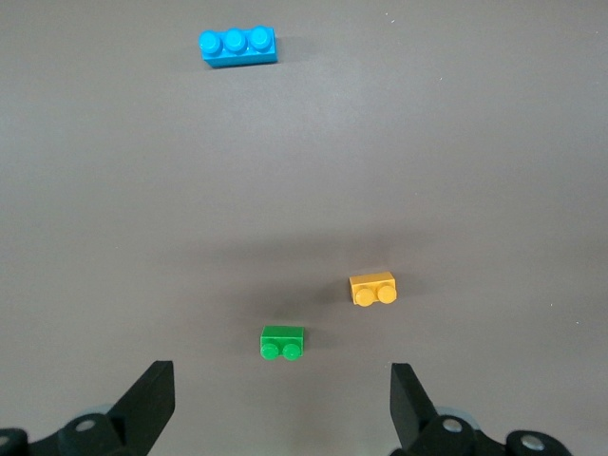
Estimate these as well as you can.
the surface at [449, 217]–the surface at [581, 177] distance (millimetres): 196
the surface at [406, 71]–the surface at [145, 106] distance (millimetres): 364
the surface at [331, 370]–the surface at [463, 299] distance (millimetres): 237
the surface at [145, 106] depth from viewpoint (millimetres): 513
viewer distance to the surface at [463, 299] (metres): 0.566
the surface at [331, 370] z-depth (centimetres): 59.3
